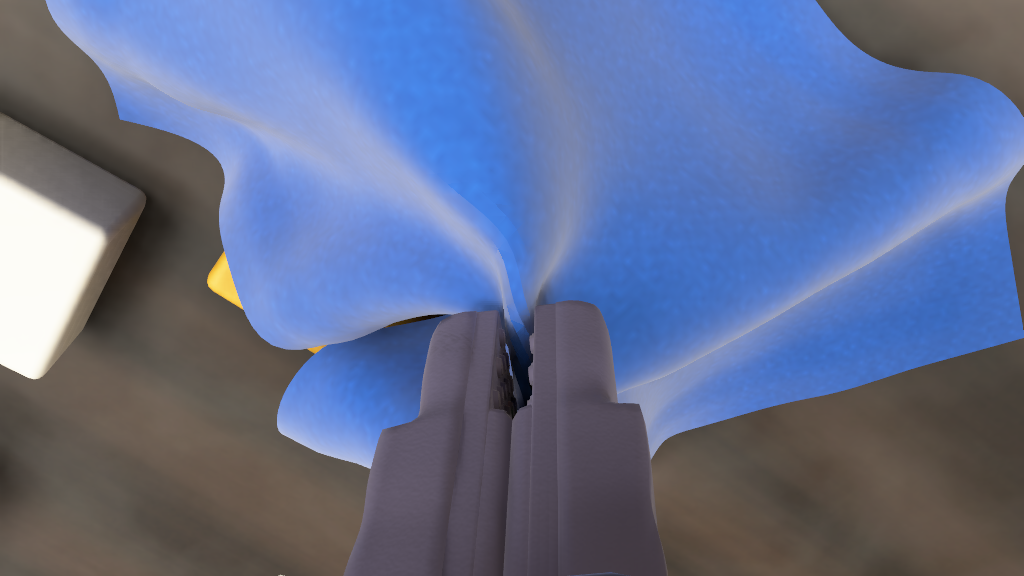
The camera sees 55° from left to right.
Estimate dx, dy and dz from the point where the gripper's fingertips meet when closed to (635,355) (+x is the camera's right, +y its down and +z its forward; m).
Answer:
(0.019, -0.003, 0.014)

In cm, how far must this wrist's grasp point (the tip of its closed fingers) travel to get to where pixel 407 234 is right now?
3.5

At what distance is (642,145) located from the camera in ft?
0.602

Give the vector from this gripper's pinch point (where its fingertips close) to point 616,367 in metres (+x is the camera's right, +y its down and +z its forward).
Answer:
(0.016, -0.001, 0.013)

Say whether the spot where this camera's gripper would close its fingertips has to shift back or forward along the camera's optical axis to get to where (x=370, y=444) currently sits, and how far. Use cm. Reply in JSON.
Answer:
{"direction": "forward", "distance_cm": 3.9}

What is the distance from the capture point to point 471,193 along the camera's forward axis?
14.2 cm

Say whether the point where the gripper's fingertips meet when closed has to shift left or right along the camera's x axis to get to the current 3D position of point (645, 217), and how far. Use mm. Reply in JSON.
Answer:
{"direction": "right", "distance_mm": 21}

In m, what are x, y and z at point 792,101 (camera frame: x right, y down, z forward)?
(0.060, -0.040, 0.209)

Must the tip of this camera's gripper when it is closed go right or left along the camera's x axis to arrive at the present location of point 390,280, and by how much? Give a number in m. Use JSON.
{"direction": "left", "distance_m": 0.024}

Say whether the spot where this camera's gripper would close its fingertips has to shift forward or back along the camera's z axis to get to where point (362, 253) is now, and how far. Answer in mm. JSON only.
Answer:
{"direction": "forward", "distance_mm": 20}

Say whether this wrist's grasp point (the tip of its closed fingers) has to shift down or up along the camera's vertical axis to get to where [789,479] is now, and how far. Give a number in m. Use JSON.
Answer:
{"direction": "down", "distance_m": 0.041}

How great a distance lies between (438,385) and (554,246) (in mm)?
32

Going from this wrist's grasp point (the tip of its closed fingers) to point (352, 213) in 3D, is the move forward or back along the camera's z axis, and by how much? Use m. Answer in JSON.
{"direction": "forward", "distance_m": 0.027}

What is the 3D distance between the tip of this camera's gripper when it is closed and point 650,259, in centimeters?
3.4

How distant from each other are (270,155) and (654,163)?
0.084 m

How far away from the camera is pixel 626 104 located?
0.605 feet

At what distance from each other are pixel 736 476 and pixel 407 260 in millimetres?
156

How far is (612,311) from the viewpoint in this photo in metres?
0.169

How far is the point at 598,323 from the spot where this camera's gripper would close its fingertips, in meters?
0.020

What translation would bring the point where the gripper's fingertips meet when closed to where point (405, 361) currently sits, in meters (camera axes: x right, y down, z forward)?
(-0.025, 0.000, 0.046)
